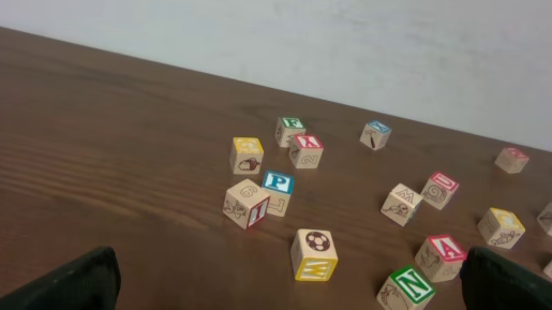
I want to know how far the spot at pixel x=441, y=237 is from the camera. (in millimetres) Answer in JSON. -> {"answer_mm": 328}
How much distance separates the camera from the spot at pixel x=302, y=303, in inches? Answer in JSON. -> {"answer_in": 10.9}
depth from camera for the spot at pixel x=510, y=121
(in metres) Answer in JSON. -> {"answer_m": 0.626}
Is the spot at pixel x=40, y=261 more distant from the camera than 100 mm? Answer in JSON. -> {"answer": true}
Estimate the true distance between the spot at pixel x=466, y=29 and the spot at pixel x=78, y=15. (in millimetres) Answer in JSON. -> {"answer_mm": 624}
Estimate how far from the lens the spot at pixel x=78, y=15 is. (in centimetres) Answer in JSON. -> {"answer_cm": 55.8}
